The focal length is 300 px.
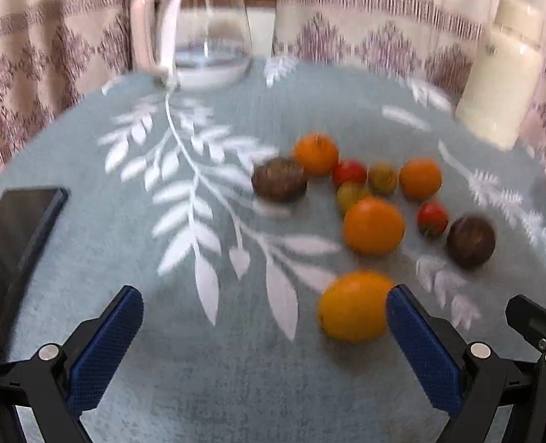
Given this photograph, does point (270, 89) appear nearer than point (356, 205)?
No

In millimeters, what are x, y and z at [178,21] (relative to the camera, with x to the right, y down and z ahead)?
(-127, -272, 327)

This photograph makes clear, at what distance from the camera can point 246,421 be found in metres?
0.115

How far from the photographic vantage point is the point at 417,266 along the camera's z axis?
192 mm

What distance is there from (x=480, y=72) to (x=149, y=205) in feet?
1.611

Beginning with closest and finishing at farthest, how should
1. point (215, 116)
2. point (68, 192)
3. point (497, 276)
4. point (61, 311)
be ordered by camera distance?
point (61, 311) < point (497, 276) < point (68, 192) < point (215, 116)

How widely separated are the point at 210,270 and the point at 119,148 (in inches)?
6.61

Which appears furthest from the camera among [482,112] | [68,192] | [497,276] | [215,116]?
[482,112]

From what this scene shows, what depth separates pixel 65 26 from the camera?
1.419 feet

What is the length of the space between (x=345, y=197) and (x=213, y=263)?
0.105 m

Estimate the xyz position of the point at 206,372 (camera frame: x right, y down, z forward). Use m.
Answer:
(-0.032, 0.074, 0.131)

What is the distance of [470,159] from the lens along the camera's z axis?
31.2 cm

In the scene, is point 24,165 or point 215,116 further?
point 215,116

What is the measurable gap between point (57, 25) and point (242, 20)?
1.570 ft

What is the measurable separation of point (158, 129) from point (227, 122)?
0.245 ft

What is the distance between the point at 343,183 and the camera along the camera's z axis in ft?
0.776

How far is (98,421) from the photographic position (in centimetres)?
10.0

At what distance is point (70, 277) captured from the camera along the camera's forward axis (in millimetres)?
154

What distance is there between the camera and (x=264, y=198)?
0.741 feet

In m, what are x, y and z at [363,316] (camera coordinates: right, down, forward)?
(0.044, 0.047, 0.137)

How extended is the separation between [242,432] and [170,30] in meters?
0.433

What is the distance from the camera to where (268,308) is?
163 millimetres

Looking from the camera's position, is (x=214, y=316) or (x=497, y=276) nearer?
(x=214, y=316)
